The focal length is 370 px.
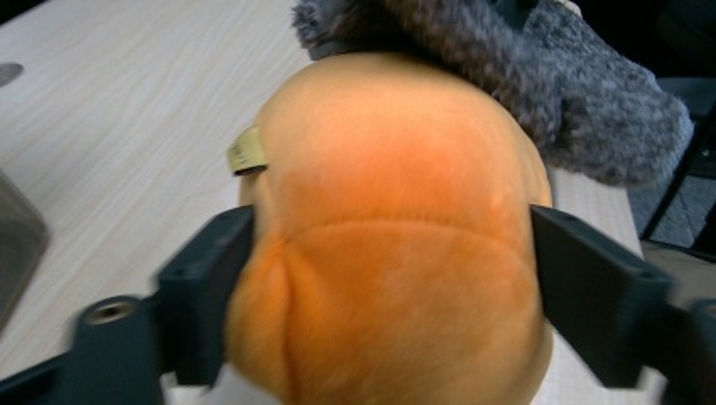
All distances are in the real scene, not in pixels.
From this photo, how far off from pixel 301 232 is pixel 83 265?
18.7cm

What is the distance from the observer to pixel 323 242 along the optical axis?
7.4 centimetres

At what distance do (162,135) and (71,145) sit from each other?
66 mm

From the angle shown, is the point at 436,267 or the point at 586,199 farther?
the point at 586,199

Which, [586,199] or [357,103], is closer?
[357,103]

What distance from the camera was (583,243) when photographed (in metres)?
0.07

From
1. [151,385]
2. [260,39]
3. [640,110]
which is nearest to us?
[151,385]

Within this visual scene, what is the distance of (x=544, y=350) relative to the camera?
0.276 ft

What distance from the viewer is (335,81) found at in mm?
90

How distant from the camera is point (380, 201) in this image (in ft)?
0.24

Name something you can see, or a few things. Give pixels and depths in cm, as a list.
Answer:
- grey fuzzy cloth (541, 93): 11.8 cm
- orange plush ball (397, 245): 7.2 cm

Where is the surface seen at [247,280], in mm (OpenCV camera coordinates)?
(-23, 17, 77)

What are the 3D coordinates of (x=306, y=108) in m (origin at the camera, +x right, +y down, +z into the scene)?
(-0.012, -0.022, 0.085)

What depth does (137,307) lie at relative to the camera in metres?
0.06

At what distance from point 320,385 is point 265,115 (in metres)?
0.06

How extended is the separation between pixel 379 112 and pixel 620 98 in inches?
3.79

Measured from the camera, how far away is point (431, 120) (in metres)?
0.08

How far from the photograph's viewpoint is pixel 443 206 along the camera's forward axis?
0.07 meters
